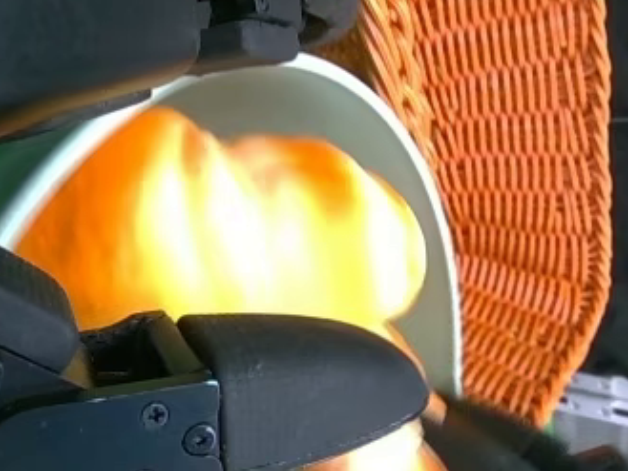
- The spot at (583, 111): more than 0.6 m from the lens or not? Write 1 for yes and 0 for no.
- 0
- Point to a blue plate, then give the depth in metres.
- no blue plate in this image
